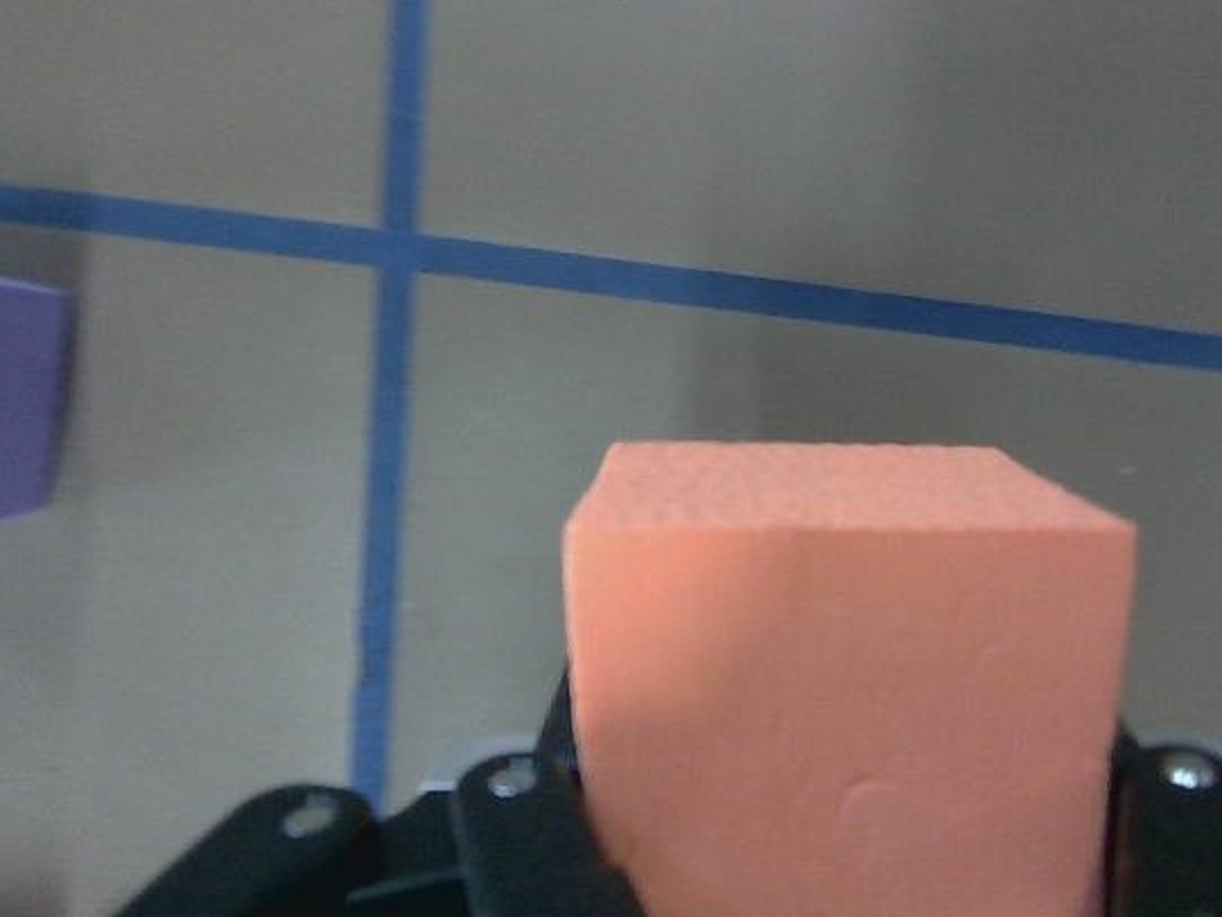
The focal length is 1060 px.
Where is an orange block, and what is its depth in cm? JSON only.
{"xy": [850, 651], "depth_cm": 10.5}
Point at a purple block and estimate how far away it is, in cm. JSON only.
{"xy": [37, 312], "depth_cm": 26.8}
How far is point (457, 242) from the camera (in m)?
0.280
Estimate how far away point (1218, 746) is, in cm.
29.7
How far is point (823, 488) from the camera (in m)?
0.125
